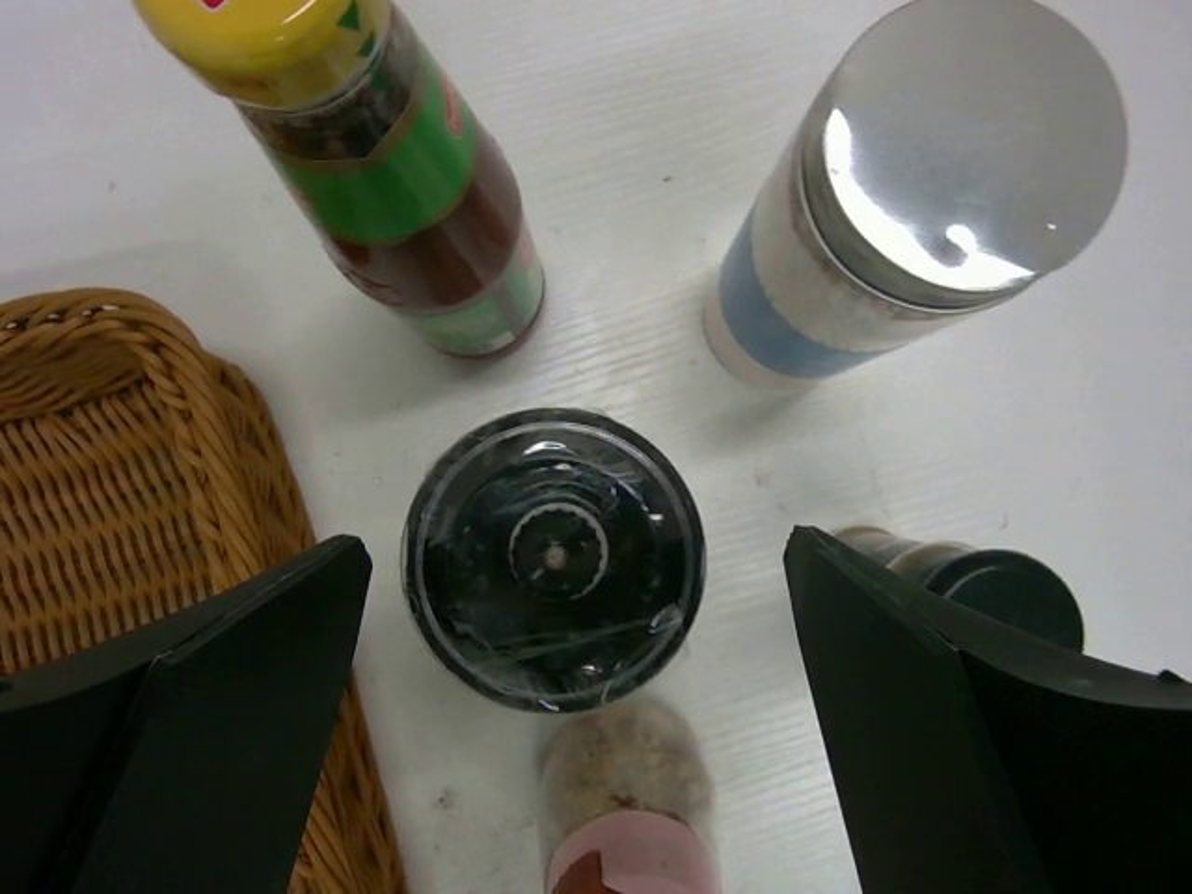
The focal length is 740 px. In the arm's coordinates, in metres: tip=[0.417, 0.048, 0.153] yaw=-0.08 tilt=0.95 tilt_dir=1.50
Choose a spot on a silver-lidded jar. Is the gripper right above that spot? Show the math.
Silver-lidded jar: pixel (950, 168)
Spot straight below the gripper: (574, 548)
Error right in the picture ≈ 0.072 m
Error up in the picture ≈ 0.070 m
Picture right, in the arm's axes = (cos(yaw), sin(yaw)) = (cos(-0.08), sin(-0.08)) = (0.997, -0.080)
Picture up, in the arm's axes = (-sin(yaw), cos(yaw)) = (0.080, 0.997)
Move = error right * picture right + error up * picture up = 0.072 * (0.997, -0.080) + 0.070 * (0.080, 0.997) = (0.077, 0.064) m
Goal = tip + move = (0.417, 0.048) + (0.077, 0.064) = (0.494, 0.112) m
Length of the move = sqrt(0.077^2 + 0.064^2) = 0.100 m
Lined up (within 0.02 m)? 0.100 >= 0.02, so no
